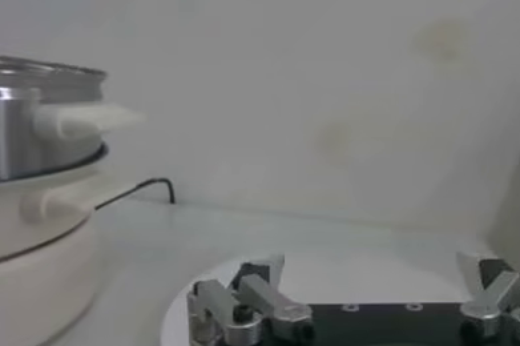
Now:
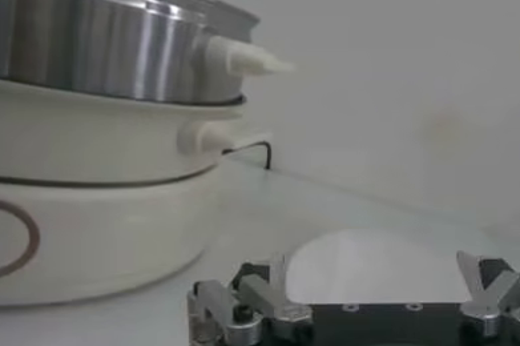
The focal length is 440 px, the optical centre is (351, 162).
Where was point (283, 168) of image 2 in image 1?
[186, 199]
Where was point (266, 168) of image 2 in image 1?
[170, 202]
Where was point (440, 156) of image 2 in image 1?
[340, 163]
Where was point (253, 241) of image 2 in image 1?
[150, 283]
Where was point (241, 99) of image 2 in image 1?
[101, 153]
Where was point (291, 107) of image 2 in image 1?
[188, 137]
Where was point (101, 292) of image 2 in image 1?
out of view
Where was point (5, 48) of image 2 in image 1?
out of view
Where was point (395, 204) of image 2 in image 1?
[304, 215]
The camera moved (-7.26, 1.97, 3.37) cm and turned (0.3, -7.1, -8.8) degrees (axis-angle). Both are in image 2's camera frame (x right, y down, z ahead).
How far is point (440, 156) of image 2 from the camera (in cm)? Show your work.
In image 1: (340, 163)
Lens distortion: small
With the camera's turn undone = (340, 163) rotated by (-0.3, 7.1, 8.8) degrees = (394, 168)
Disparity in x = 394 - 440 = -46 px
Pixels from centre = 394 - 351 = 43 px
Depth = (focal length * move right - pixels from centre * move ahead) / disparity = (440 * (-7.26) - 43 * 3.37) / (-46) = (-3194.4 - 144.91) / (-46) = -3339.31 / (-46) = 72.6 cm
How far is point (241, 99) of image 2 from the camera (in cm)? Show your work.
In image 1: (101, 153)
Lens distortion: small
With the camera's turn undone = (101, 153) rotated by (-0.3, 7.1, 8.8) degrees = (172, 124)
Disparity in x = 172 - 241 = -69 px
Pixels from centre = 172 - 351 = -179 px
Depth = (focal length * move right - pixels from centre * move ahead) / disparity = (440 * (-7.26) - (-179) * 3.37) / (-69) = (-3194.4 - (-603.23)) / (-69) = -2591.17 / (-69) = 37.6 cm
